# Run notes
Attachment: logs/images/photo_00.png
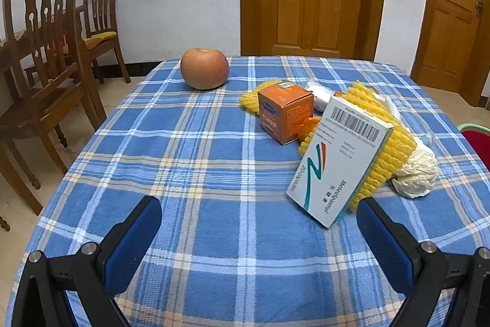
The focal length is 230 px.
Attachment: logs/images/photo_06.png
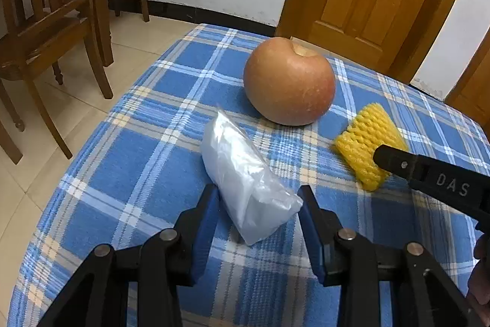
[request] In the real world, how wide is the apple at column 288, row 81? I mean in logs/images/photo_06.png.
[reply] about 2.9in
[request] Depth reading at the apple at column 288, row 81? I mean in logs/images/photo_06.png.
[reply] about 6.1in
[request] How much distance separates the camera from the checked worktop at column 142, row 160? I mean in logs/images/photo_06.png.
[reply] about 5.7in
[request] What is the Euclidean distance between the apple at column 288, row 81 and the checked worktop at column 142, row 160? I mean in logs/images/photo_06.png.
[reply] about 4.5in
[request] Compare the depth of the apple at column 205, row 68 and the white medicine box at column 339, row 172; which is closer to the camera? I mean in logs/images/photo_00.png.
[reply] the white medicine box
